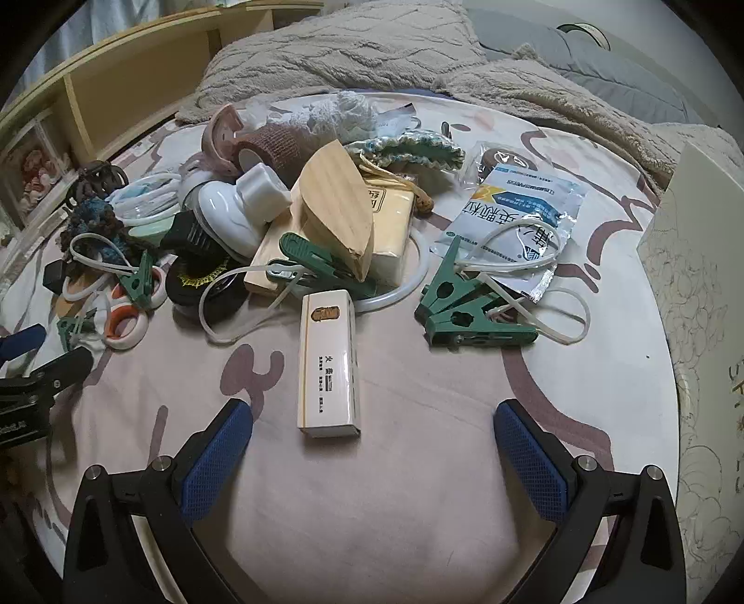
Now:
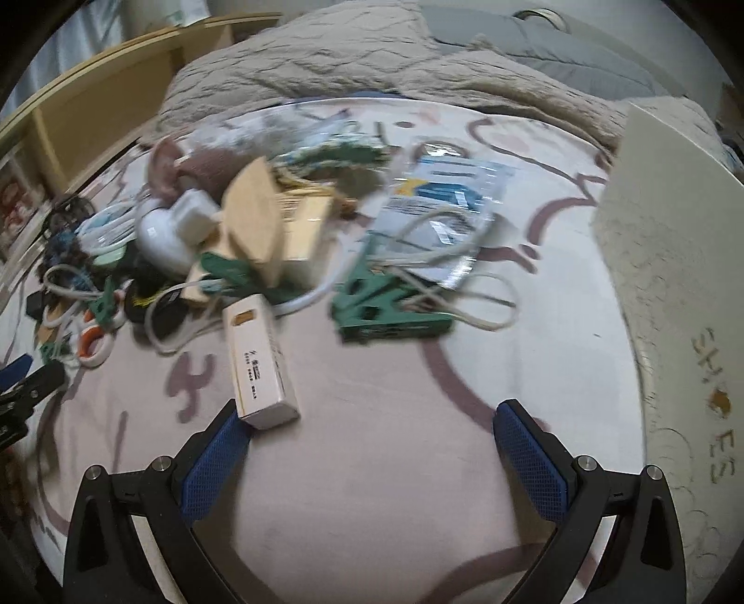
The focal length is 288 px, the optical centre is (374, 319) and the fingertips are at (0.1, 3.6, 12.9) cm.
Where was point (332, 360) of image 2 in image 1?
[420, 366]
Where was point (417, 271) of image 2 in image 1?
[501, 280]
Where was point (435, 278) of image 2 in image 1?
[519, 289]
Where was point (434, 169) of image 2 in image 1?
[511, 179]
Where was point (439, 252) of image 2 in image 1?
[525, 264]
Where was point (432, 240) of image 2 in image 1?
[517, 251]
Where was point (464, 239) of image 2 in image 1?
[545, 253]
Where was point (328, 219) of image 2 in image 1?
[410, 215]
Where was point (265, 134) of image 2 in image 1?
[338, 117]
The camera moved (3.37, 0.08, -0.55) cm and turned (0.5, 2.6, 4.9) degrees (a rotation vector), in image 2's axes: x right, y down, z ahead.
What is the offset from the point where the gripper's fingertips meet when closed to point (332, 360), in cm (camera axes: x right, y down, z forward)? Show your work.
Match in image 1: (420, 366)
Lens distortion: small
With the camera's turn undone = (420, 366) rotated by (-0.5, -2.6, -4.9) degrees = (411, 365)
Parallax in x = 411 − 332 = 79 px
Pixels from centre = 411 − 374 = 37 px
Depth = (focal length × move right − pixels from centre × move ahead) / parallax = (288 × 3.37 − 37 × (-0.55)) / 79 = (970.56 − (-20.35)) / 79 = 990.91 / 79 = 12.5 cm
Right of the camera = (x − centre x) × depth / focal length = (332 − 374) × 12.5 / 288 = -1.8 cm
Down from the camera = (y − centre y) × depth / focal length = (360 − 319) × 12.5 / 288 = 1.8 cm
Offset = (right, down, depth) − fingertips = (-1.8, 1.8, 12.5) − (0.1, 3.6, 12.9) = (-1.9, -1.8, -0.4) cm
Would the fingertips close on that exact spot? no
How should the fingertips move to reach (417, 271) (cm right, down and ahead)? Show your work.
Match in image 1: (501, 280)
Lens distortion: too large to triangulate
Estimated depth ≈ 13.8 cm
Right of the camera = (x − centre x) × depth / focal length = (417 − 374) × 13.8 / 288 = 2.1 cm
Down from the camera = (y − centre y) × depth / focal length = (271 − 319) × 13.8 / 288 = -2.3 cm
Offset = (right, down, depth) − fingertips = (2.1, -2.3, 13.8) − (0.1, 3.6, 12.9) = (2.0, -5.9, 0.9) cm
Would the fingertips close on that exact spot? no
